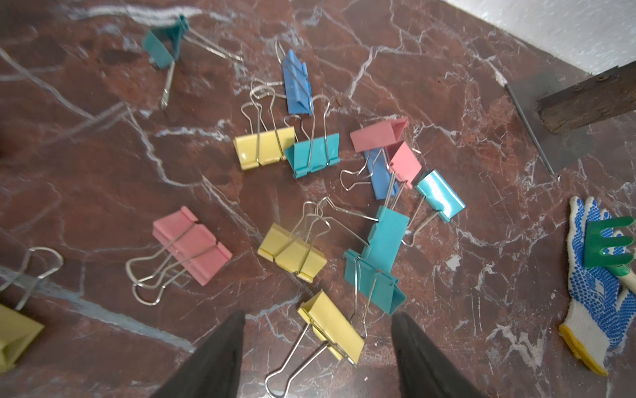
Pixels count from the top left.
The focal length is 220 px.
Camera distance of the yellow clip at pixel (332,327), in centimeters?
16.5
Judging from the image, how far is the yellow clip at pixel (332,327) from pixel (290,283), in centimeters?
4.6
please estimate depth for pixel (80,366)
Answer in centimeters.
13.7
